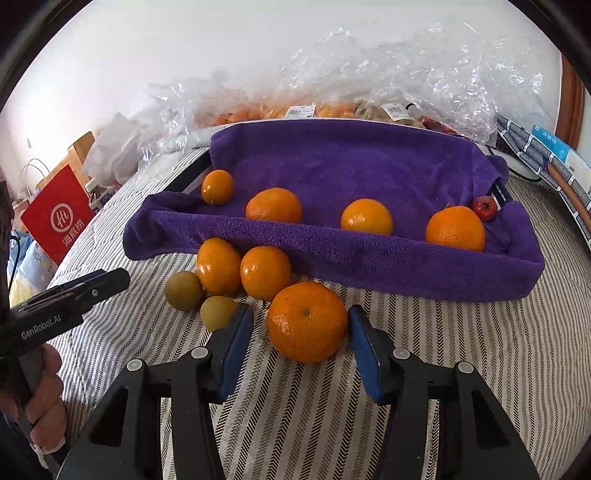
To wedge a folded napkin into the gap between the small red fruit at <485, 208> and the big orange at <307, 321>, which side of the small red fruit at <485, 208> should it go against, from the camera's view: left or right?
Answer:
Left.
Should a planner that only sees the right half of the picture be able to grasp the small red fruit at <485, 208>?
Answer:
Yes.
